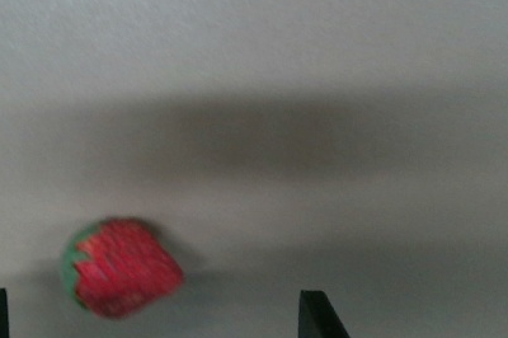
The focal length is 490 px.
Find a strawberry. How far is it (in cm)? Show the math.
Location: (118, 268)
Endpoints: (70, 292), (160, 244)
Span in the image = sqrt((160 - 70)**2 + (292 - 244)**2) = 102 px
Actual span ~ 3.3 cm
Depth = focal length * actual span / span in the image = 490 * 3.3 / 102 = 15.9 cm
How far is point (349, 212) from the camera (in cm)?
17.1
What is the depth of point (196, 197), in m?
0.172
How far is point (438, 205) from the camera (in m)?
0.169
